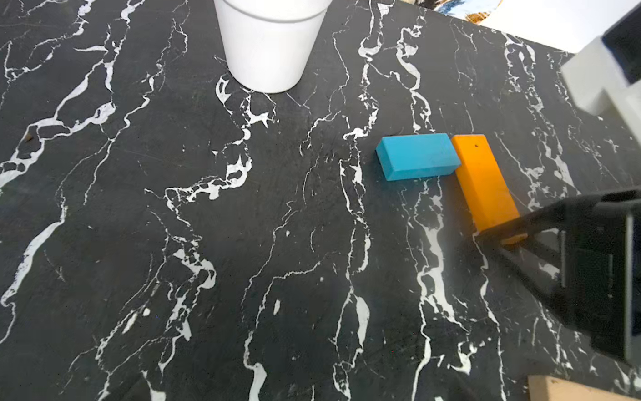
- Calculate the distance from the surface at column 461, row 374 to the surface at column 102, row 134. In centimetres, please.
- 28.0 centimetres
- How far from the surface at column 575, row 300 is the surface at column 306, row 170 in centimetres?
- 16.6 centimetres
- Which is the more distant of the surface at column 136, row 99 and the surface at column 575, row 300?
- the surface at column 136, row 99
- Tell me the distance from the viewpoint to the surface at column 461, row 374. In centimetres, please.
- 19.0 centimetres
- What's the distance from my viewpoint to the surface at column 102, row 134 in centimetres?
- 20.7 centimetres
